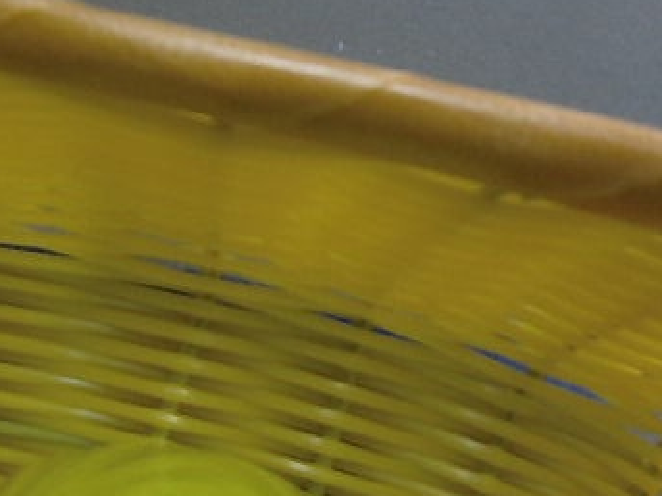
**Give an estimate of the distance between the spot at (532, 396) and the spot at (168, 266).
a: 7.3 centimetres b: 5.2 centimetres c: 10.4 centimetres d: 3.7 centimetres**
a

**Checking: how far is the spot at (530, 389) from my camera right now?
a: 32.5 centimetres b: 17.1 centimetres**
b

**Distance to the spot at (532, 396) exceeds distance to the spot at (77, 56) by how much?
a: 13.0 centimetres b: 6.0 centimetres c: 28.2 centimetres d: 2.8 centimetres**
b

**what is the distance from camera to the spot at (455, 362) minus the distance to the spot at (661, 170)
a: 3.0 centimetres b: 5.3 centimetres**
b

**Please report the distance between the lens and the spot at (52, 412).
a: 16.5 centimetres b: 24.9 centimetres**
a

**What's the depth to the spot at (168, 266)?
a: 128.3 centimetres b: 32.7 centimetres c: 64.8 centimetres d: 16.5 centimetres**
d

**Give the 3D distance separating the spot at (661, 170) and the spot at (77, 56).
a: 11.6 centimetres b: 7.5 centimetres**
b

